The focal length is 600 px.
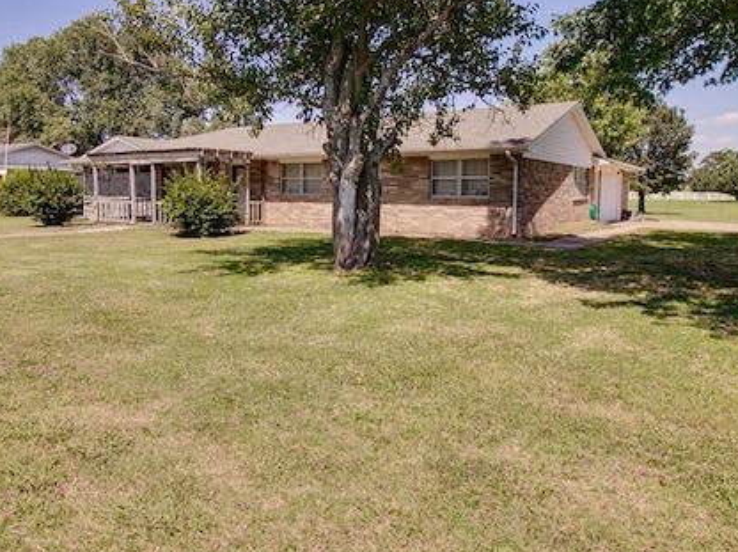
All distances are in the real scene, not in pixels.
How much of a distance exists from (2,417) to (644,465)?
4355mm

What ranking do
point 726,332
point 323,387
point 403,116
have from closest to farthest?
1. point 323,387
2. point 726,332
3. point 403,116

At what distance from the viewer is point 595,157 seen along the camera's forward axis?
2438 cm

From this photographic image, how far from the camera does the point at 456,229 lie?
1876 centimetres

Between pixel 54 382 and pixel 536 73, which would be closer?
pixel 54 382

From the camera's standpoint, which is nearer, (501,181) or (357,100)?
(357,100)

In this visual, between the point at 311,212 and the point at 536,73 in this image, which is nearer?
the point at 536,73

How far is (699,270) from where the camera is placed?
11.8 meters

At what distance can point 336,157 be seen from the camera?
36.8 ft

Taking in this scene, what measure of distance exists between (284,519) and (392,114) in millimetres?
11681

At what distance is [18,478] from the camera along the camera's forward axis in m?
3.48

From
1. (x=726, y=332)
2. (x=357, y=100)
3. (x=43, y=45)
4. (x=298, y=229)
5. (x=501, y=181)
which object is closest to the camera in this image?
(x=726, y=332)

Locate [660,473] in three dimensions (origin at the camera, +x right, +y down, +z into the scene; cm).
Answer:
(174, 117, 363)

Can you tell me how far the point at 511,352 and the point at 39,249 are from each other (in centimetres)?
1249

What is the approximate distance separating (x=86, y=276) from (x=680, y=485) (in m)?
9.68

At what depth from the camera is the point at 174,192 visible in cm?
1796

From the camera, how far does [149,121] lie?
45452mm

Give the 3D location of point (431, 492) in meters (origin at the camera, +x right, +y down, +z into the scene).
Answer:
(0.35, 1.19, 3.38)

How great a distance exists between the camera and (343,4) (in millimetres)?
10382

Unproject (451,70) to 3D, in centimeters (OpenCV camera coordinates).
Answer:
(185, -462, 1314)

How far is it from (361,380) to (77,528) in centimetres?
262

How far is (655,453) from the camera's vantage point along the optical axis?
3879 millimetres

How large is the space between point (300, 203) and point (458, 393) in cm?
1785
